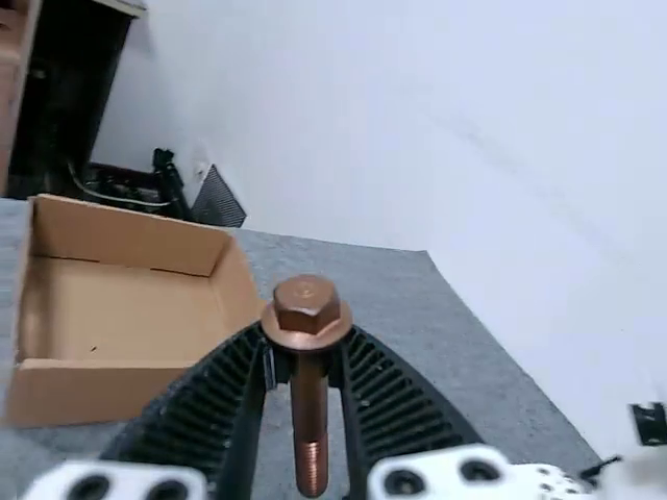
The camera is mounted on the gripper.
**Question:** Measured from the camera, is the surface at 367,57 farther than the surface at 543,98?
**Answer:** Yep.

**Question:** Need to know if the surface at 28,165 is further from the camera than the surface at 419,301.
**Answer:** Yep.

**Question:** Looking at this photo, would you say the surface at 231,32 is nearer to the camera than the surface at 416,354?
**Answer:** Nope.

**Question:** How far is it from the surface at 367,57 over to the surface at 543,98? Answer in inches. Digits only.
**Answer:** 14.8

**Question:** please estimate depth for the surface at 537,158
Answer in inches. Digits only.
**Answer:** 26.3

**Question:** Straight-line distance, the surface at 419,301 to the surface at 416,354? Answer in inches. Digits only.
**Answer:** 5.2

